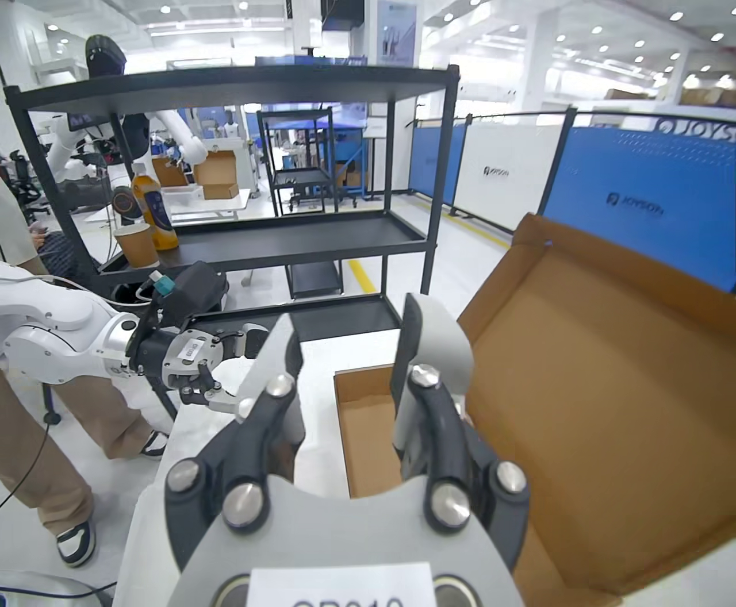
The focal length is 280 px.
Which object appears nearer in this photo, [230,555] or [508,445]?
[230,555]

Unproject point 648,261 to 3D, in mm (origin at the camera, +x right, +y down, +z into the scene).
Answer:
(244, -31, 217)

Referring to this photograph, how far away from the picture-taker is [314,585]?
0.044 m

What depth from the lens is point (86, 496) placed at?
27.93 inches

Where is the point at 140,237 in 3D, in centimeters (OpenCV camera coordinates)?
(-47.6, -13.0, 57.8)

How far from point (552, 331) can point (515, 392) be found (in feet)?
0.293

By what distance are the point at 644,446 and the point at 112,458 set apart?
126.9cm

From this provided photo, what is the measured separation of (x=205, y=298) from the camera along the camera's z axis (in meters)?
0.290

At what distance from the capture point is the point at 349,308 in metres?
1.011

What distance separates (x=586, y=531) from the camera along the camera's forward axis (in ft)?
0.766

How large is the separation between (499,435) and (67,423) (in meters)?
1.502

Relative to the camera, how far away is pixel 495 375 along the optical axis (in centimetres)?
37.2

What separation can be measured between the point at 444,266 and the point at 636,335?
211.6 centimetres

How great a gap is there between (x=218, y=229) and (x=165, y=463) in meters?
0.584

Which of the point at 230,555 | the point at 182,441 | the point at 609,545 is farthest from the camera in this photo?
the point at 182,441

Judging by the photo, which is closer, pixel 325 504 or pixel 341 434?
pixel 325 504

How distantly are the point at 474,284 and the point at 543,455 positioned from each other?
187.2 cm

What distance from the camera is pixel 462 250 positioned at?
256.8 cm

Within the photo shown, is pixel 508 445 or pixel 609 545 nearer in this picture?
pixel 609 545

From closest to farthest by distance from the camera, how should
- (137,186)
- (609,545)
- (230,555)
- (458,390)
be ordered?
1. (230,555)
2. (458,390)
3. (609,545)
4. (137,186)

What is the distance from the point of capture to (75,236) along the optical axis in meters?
0.489

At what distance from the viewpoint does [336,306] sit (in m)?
1.024

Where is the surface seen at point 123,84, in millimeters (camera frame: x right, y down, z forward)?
(-364, -327, 385)
